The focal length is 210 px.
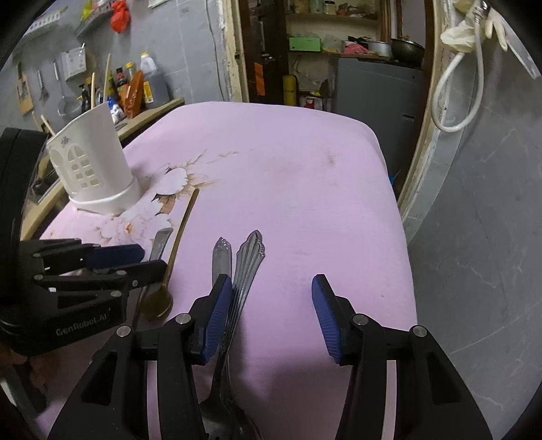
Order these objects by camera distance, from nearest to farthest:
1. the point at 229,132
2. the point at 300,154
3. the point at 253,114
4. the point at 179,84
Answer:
1. the point at 300,154
2. the point at 229,132
3. the point at 253,114
4. the point at 179,84

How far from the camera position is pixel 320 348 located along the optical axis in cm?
10.2

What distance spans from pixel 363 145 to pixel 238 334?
0.28 meters

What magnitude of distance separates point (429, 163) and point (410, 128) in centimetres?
39.4

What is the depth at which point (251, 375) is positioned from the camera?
9.4cm

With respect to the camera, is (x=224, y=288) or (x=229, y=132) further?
(x=229, y=132)

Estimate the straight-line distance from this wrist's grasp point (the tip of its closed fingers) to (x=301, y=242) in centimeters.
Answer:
4.1

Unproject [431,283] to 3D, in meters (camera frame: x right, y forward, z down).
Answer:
(0.629, 0.603, 0.223)

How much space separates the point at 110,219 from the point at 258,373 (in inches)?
8.87

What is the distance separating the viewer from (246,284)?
0.14 meters

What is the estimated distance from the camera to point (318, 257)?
0.14 meters

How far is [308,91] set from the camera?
1536 millimetres

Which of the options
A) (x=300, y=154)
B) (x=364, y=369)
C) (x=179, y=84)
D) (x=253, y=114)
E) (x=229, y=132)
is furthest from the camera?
(x=179, y=84)

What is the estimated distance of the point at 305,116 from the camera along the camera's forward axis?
345 millimetres

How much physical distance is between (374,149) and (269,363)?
0.961 feet

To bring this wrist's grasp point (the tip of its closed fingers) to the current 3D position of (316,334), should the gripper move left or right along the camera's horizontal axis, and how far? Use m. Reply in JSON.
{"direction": "right", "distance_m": 0.027}

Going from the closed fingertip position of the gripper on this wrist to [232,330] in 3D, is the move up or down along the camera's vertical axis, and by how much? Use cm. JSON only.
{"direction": "down", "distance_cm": 2.7}

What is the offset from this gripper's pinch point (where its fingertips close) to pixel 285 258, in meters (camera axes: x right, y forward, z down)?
(0.010, 0.017, -0.014)

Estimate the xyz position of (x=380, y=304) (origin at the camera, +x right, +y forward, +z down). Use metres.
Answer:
(0.071, 0.111, 0.050)

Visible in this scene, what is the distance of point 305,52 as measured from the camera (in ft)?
4.27

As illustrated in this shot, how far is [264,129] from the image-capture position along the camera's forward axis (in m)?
0.31

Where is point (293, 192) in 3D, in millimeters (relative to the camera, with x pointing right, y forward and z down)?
(23, 196, -32)

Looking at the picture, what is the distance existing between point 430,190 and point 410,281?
785 mm

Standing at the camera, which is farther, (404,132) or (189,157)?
(404,132)

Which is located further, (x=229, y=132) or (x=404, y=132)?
(x=404, y=132)

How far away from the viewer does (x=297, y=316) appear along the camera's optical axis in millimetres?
116

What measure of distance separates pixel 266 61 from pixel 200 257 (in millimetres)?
1399
